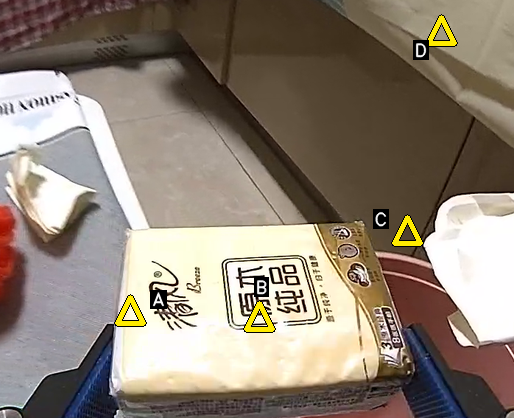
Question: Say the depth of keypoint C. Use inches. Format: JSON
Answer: {"estimate_in": 21.5}

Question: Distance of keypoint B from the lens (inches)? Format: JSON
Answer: {"estimate_in": 4.2}

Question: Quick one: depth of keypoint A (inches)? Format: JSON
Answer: {"estimate_in": 4.1}

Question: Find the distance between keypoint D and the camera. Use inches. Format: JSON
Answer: {"estimate_in": 14.0}

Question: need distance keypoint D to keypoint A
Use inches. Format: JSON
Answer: {"estimate_in": 14.3}

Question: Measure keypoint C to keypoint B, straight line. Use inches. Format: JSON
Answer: {"estimate_in": 18.9}

